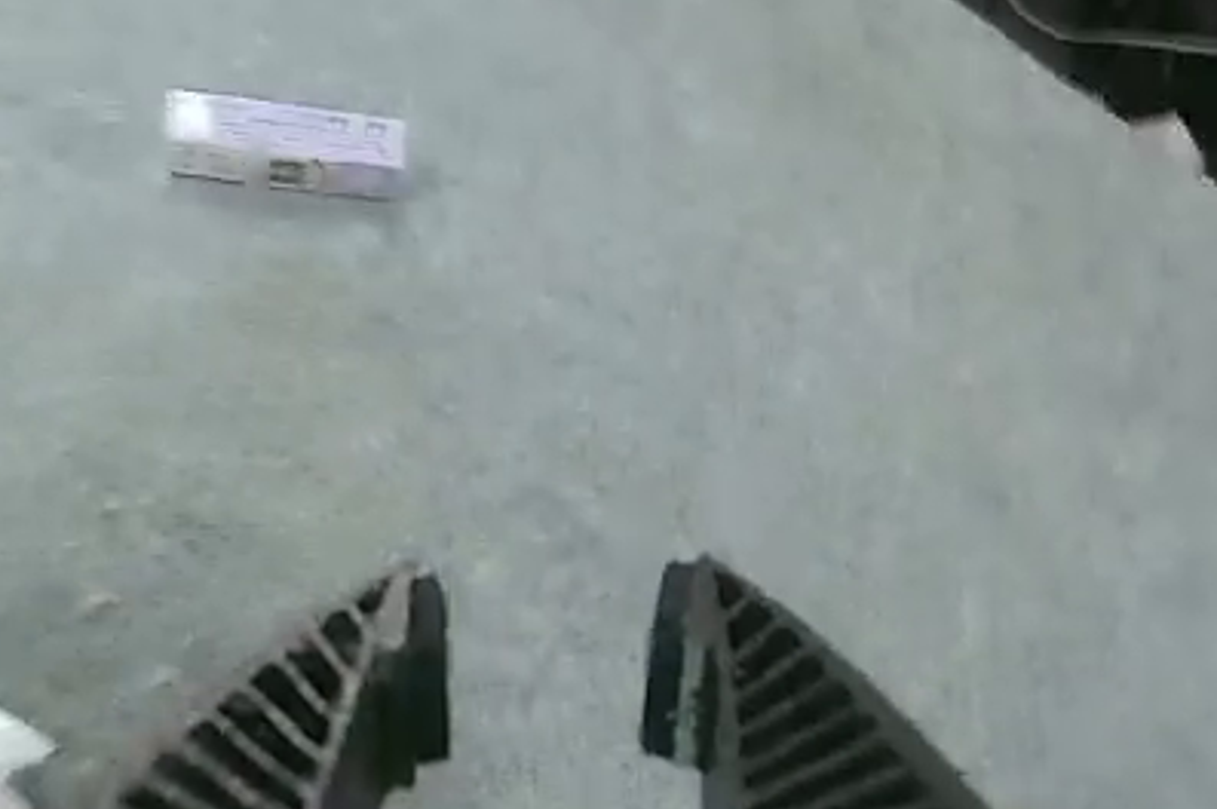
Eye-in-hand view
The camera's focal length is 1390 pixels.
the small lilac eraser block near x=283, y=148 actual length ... 6 cm
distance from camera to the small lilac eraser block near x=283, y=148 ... 37 cm
